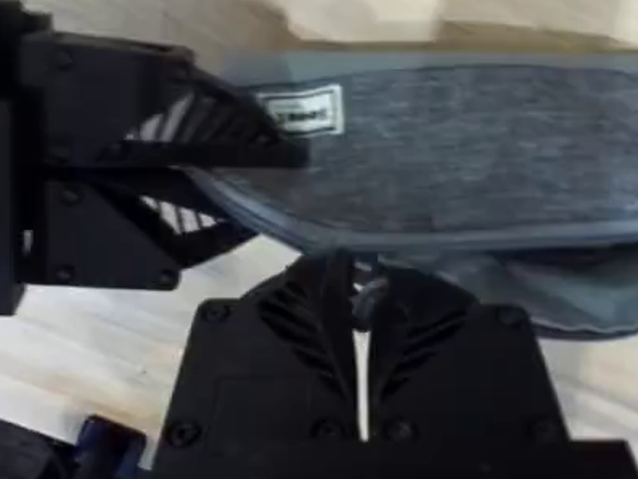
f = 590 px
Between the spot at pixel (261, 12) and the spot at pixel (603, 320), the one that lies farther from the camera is the spot at pixel (261, 12).
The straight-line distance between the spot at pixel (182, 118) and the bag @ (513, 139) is 0.124 metres.
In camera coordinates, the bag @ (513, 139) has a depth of 0.223 metres.
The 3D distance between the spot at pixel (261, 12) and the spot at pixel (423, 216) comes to 0.128 metres.
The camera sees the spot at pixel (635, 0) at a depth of 0.246 metres.
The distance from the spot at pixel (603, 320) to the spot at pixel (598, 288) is 0.013 metres.
